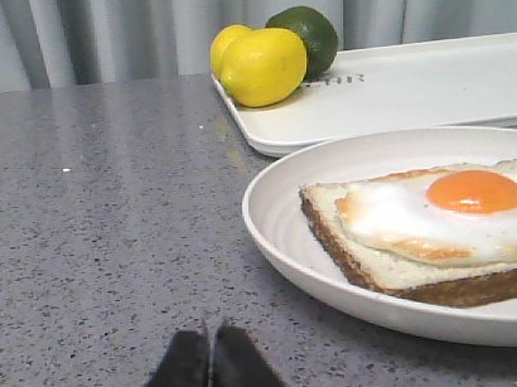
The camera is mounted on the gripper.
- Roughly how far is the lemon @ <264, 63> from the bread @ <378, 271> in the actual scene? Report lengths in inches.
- 11.7 inches
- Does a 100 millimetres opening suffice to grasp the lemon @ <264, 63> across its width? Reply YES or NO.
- YES
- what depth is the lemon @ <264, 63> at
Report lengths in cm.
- 50.3 centimetres
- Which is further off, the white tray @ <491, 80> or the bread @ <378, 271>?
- the white tray
